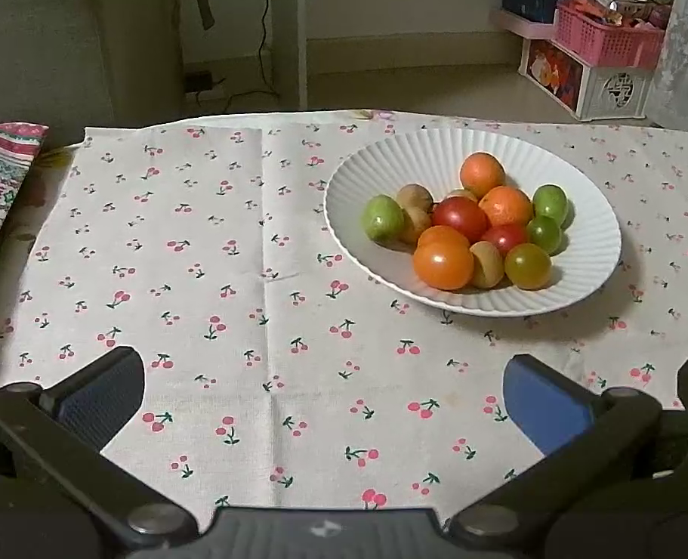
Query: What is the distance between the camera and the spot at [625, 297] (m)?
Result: Looks like 0.38 meters.
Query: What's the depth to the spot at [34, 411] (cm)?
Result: Roughly 8 centimeters from the viewpoint.
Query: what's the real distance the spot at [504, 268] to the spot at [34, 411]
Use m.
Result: ~0.30 meters
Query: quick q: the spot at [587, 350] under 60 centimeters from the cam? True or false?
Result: true
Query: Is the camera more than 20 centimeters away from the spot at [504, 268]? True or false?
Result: true
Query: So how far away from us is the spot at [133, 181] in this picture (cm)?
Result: Close to 47 centimeters.
